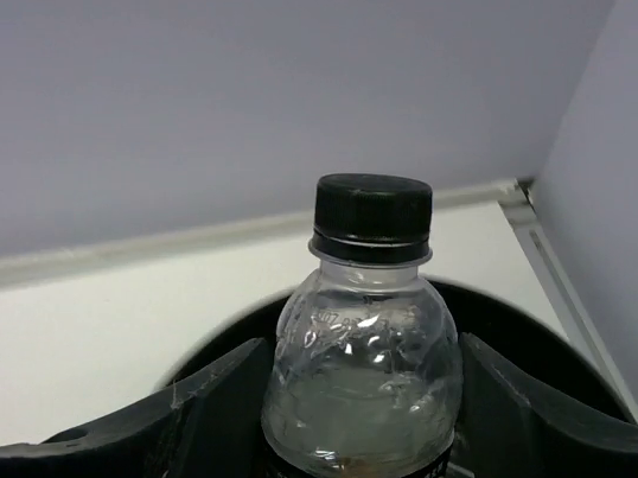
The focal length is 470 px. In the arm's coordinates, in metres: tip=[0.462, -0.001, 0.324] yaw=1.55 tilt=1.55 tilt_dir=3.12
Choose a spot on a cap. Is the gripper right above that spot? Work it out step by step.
Cap: at (370, 216)
Where the gripper would land: (363, 348)
Error right in the image: about 0.003 m
Error up in the image: about 0.012 m
Image right, in the arm's axes = (cos(yaw), sin(yaw)) = (cos(1.55), sin(1.55)) = (0.021, 1.000)
Image up, in the arm's axes = (-sin(yaw), cos(yaw)) = (-1.000, 0.021)
Move = error right * image right + error up * image up = 0.003 * (0.021, 1.000) + 0.012 * (-1.000, 0.021) = (-0.012, 0.003) m
Goal = tip + move = (0.462, -0.001) + (-0.012, 0.003) = (0.450, 0.002) m
Distance to move = sqrt((-0.012)^2 + 0.003^2) = 0.012 m
Lined up (within 0.02 m)? 0.012 < 0.02, so yes
